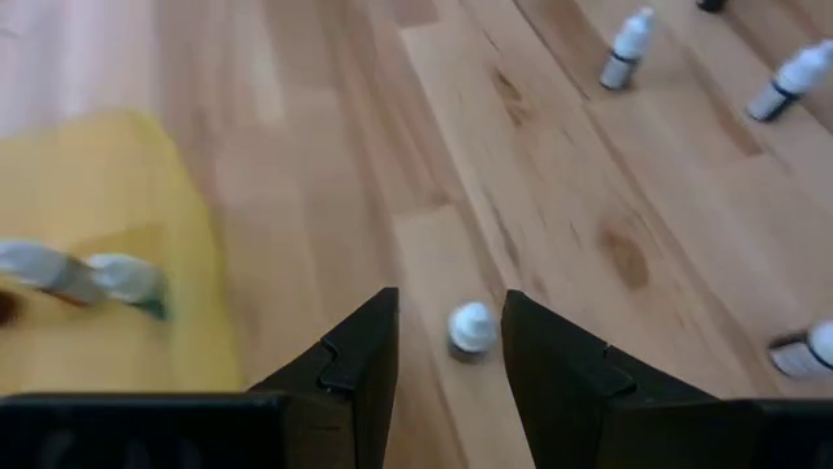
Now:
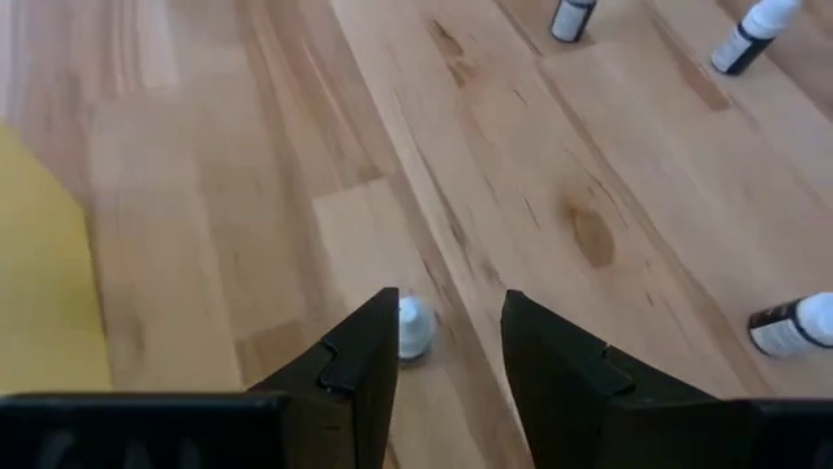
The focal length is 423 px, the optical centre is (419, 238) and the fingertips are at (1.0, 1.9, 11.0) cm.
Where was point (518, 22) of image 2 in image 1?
[570, 72]
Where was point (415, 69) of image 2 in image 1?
[480, 112]
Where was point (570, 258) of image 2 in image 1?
[610, 280]
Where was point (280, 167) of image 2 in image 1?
[366, 191]
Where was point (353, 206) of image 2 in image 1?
[426, 227]
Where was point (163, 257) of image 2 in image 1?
[273, 259]
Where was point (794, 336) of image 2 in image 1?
[807, 358]
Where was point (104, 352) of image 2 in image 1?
[229, 337]
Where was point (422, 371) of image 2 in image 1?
[480, 366]
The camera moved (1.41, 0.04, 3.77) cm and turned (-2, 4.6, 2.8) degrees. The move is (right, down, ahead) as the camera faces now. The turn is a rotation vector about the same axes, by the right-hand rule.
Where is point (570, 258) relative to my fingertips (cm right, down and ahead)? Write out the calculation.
Match in image 1: (610, 280)
Lens distortion: small
Corrected for the turn = (610, 280) rotated by (2, -4.6, -2.8) degrees = (571, 256)
Disparity in y = 256 - 258 = -2 px, too small to triangulate
Estimated depth ≈ 18.7 cm
Right of the camera = (x - centre x) · depth / focal length = (570 - 419) · 18.7 / 423 = 6.7 cm
Down from the camera = (y - centre y) · depth / focal length = (258 - 238) · 18.7 / 423 = 0.9 cm
Offset = (right, down, depth) - fingertips = (6.7, 0.9, 18.7) - (1.0, 1.9, 11.0) = (5.7, -1.0, 7.7) cm
Between the fingers? no
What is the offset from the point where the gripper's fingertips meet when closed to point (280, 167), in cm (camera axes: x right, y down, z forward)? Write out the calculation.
Match in image 1: (366, 191)
Lens distortion: small
Corrected for the turn = (366, 191) rotated by (2, -4.6, -2.8) degrees = (328, 179)
Disparity in x = 328 - 280 = 48 px
Pixels from centre = 328 - 419 = -91 px
Depth = (focal length · move right - pixels from centre · move ahead) / disparity = (423 · 1.41 - (-91) · 3.77) / 48 = (596.43 - (-343.07)) / 48 = 939.5 / 48 = 19.6 cm
Right of the camera = (x - centre x) · depth / focal length = (280 - 419) · 19.6 / 423 = -6.4 cm
Down from the camera = (y - centre y) · depth / focal length = (167 - 238) · 19.6 / 423 = -3.3 cm
Offset = (right, down, depth) - fingertips = (-6.4, -3.3, 19.6) - (1.0, 1.9, 11.0) = (-7.4, -5.2, 8.6) cm
Between the fingers? no
